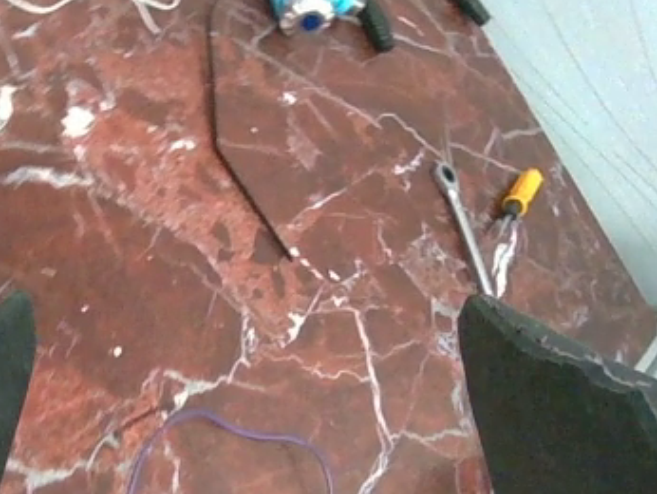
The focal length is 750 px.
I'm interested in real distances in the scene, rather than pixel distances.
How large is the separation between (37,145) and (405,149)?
0.305 meters

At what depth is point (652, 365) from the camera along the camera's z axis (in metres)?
0.706

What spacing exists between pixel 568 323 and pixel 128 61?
418mm

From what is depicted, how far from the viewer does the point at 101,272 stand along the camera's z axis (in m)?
0.344

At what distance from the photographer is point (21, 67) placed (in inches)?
14.14

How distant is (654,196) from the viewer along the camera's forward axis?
0.793 m

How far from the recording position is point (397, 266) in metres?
0.507

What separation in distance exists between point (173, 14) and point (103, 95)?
9.6 centimetres

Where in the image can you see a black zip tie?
(215, 137)

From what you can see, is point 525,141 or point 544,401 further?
point 525,141

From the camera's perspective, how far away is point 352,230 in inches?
19.22

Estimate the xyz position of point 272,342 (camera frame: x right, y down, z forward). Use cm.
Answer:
(-3.1, 5.1, 40.2)

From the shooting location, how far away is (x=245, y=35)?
0.497m

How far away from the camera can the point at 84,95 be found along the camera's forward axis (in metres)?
0.379

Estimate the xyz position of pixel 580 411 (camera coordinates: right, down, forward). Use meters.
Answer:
(0.032, 0.021, 0.100)

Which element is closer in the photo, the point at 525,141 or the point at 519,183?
the point at 519,183

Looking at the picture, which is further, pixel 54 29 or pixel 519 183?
pixel 519 183

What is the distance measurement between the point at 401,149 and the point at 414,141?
22 mm
